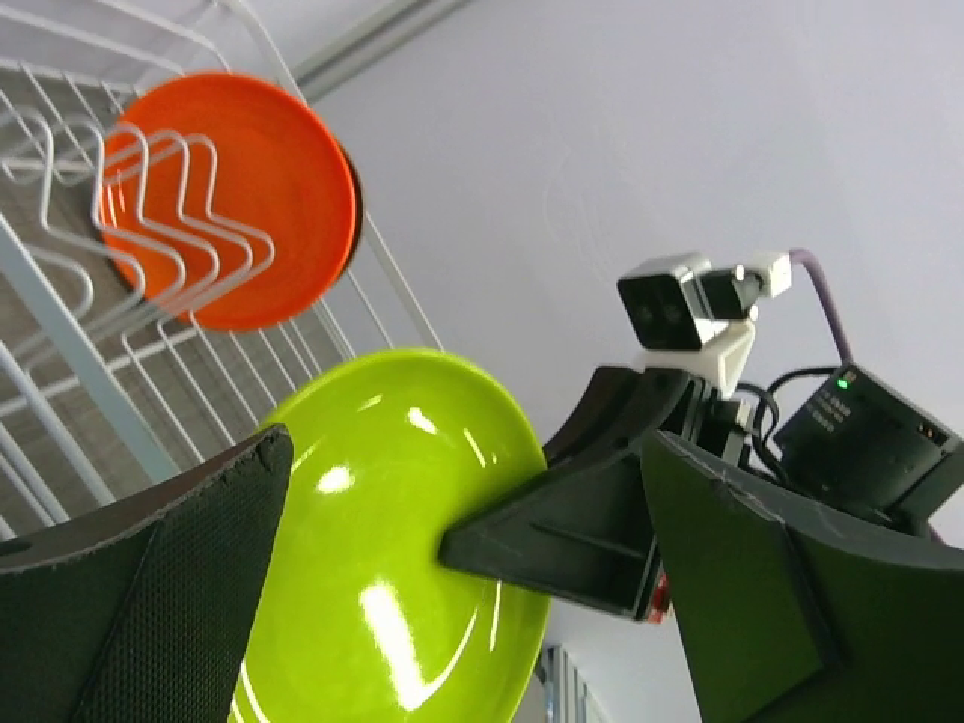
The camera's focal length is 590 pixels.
Which is true of the orange plate at <282, 184> compared with the dish rack at <122, 395>: it is farther from the camera, or it is closer to the camera?

farther

From the camera's view, does the dish rack at <122, 395> sit left or right of the gripper?

left

Which vertical direction in the frame gets the dish rack at <122, 395> over to the orange plate at <282, 184>?

up

